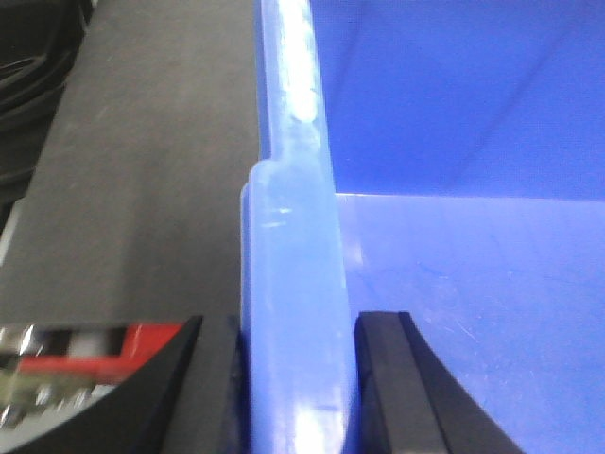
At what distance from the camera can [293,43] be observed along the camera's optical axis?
127mm

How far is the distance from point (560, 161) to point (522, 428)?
0.566ft

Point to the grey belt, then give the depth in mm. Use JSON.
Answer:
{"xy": [152, 170], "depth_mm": 554}

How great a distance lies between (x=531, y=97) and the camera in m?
0.261

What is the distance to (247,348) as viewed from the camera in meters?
0.092

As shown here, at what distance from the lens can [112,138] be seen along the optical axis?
1.915 ft

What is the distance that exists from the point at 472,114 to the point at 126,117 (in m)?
0.470

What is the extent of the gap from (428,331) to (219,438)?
0.826 ft

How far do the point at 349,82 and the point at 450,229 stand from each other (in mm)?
144

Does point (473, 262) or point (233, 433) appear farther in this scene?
point (473, 262)

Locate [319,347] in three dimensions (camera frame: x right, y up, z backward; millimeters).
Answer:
(5, -27, -89)

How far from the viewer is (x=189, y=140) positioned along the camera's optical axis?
1.910 feet

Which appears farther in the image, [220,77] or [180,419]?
[220,77]

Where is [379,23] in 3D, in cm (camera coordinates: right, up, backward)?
(4.3, 9.0, -22.8)

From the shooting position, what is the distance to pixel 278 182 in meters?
0.109

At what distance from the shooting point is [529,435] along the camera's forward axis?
0.275m

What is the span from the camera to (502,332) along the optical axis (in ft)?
0.965

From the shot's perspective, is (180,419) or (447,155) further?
(447,155)
